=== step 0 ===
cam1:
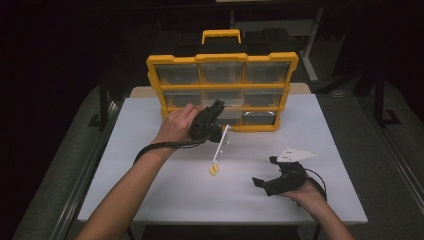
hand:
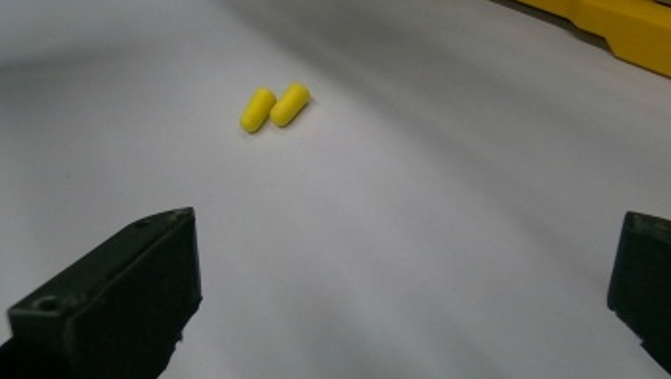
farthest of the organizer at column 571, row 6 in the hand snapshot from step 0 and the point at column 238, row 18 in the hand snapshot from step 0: The point at column 238, row 18 in the hand snapshot from step 0.
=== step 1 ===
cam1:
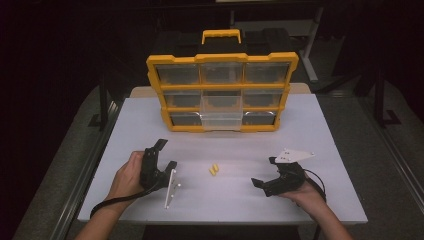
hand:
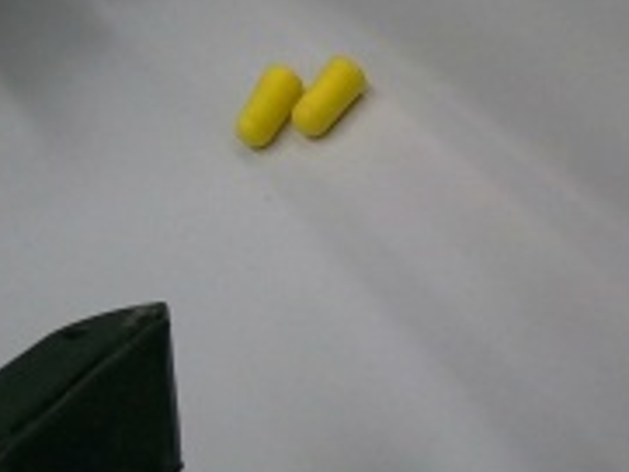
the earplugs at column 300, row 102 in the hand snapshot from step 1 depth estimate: 221 millimetres.
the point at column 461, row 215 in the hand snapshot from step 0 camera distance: 168 millimetres.
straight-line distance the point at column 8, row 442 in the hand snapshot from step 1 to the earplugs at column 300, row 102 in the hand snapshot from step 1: 165 millimetres.
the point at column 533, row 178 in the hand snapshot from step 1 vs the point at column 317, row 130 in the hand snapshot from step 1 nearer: The point at column 533, row 178 in the hand snapshot from step 1.
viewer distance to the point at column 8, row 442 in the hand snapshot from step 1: 67 millimetres.
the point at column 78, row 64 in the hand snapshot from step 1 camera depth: 281 millimetres.
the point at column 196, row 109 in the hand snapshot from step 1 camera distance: 247 millimetres.
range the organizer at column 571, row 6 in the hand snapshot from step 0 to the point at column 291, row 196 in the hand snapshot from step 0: 177 millimetres.
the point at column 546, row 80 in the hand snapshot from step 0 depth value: 210 millimetres.
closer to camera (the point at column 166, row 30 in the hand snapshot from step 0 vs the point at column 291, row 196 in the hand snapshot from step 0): The point at column 291, row 196 in the hand snapshot from step 0.
